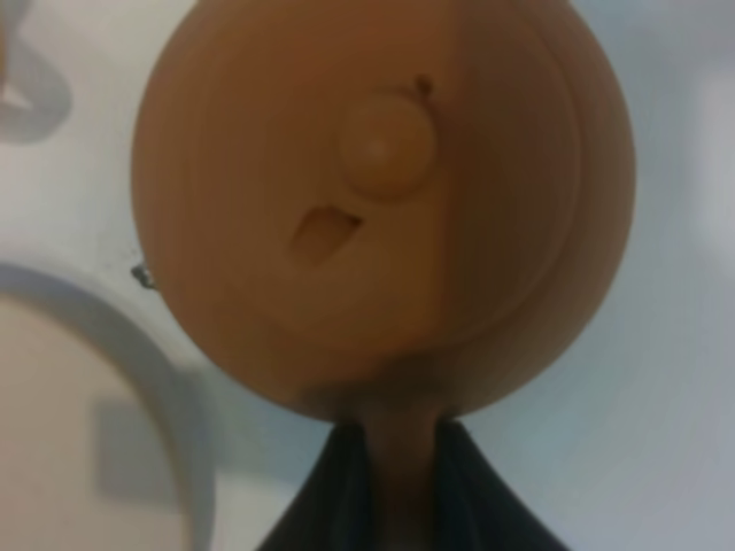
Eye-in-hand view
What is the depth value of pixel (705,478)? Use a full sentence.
The distance from the camera to pixel (705,478) is 0.174 m.
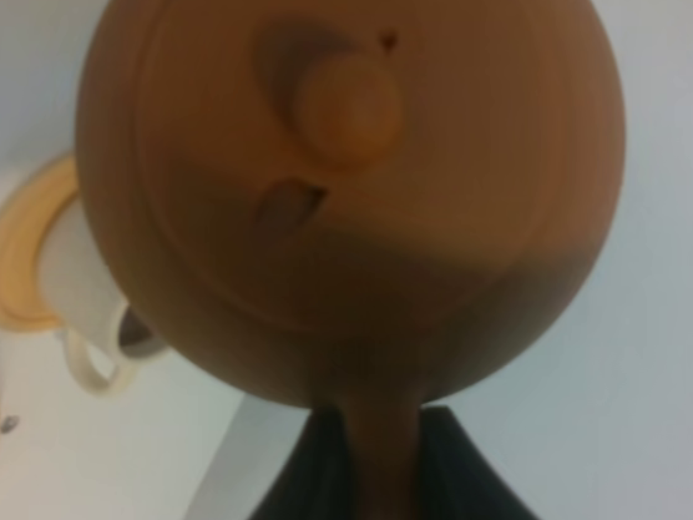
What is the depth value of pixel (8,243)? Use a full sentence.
The distance from the camera to pixel (8,243) is 0.222 m.
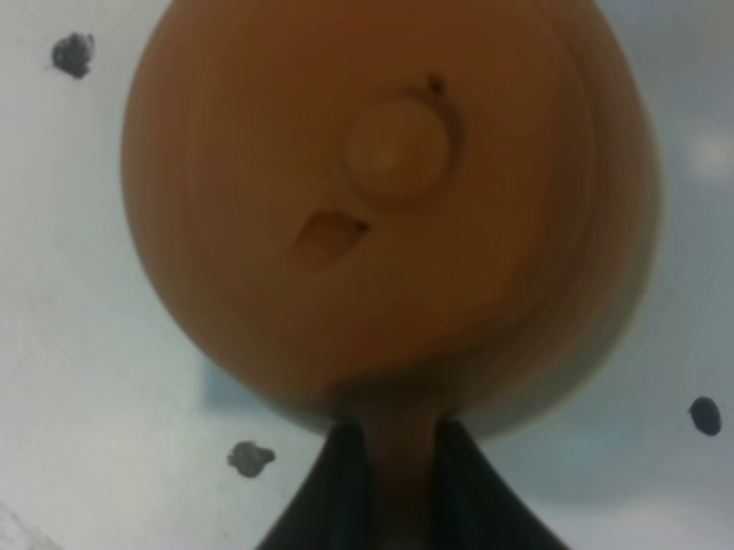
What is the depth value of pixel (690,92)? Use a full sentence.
The distance from the camera to pixel (690,92) is 0.158 m.
